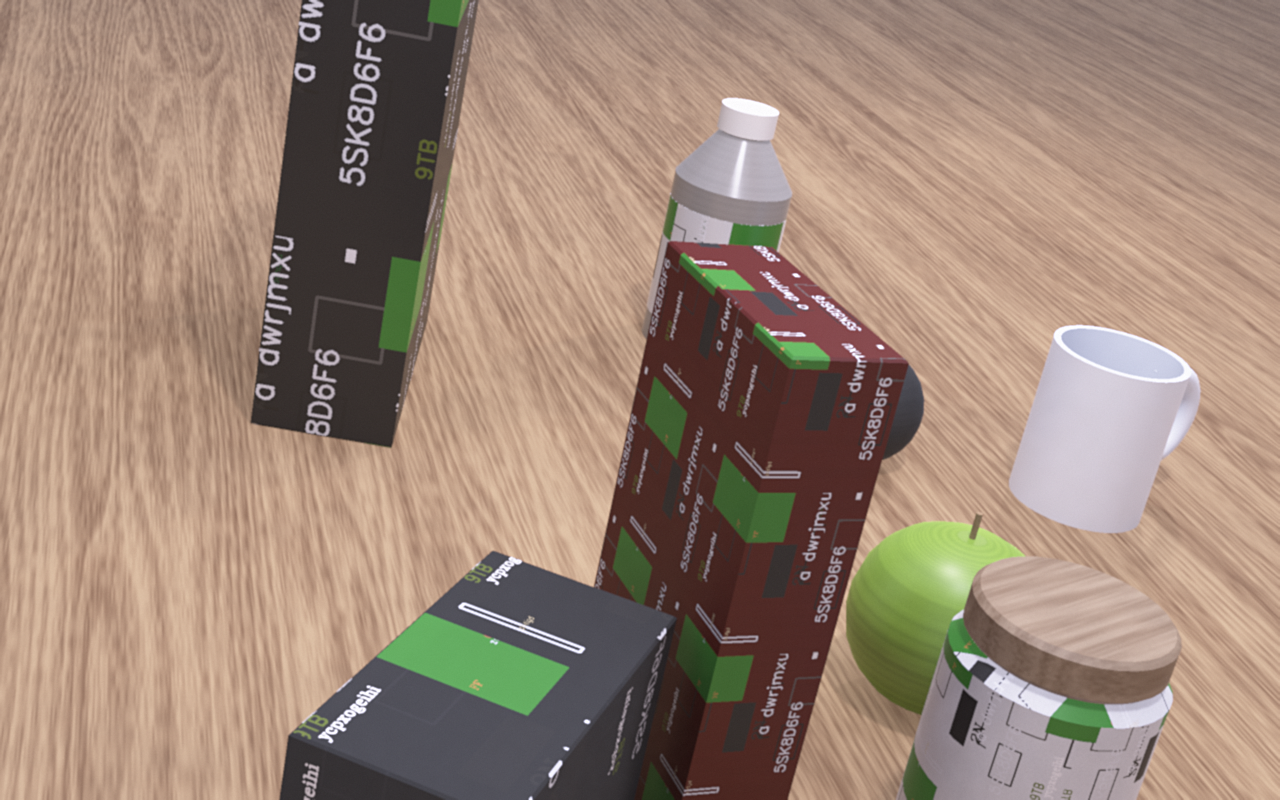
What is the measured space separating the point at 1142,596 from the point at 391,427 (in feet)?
1.120

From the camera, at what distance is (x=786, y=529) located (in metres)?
0.504

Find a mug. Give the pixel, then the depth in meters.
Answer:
(1102, 428), 0.815 meters

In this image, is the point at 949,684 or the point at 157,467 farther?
the point at 157,467

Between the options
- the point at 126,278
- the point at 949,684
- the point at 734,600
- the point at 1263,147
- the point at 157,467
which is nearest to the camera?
the point at 734,600

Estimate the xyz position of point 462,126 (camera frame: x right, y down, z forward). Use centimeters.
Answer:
(-12.8, -19.7, 126.8)

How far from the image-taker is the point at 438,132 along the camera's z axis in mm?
713

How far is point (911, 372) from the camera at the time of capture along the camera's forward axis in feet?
2.744

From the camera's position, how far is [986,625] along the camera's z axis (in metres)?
0.529

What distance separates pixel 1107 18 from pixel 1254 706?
186.5 centimetres

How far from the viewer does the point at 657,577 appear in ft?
1.818

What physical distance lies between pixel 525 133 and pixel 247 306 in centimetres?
44.2

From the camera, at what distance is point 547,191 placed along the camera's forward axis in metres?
1.163

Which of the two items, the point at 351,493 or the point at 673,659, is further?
the point at 351,493

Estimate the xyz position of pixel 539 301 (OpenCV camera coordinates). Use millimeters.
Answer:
(-55, -54, 971)

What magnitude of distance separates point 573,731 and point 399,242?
12.54 inches

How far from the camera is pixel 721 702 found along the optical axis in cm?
52.4

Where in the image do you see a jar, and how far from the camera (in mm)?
(1045, 689), 519 mm

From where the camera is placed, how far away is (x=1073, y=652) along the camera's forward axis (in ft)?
1.684
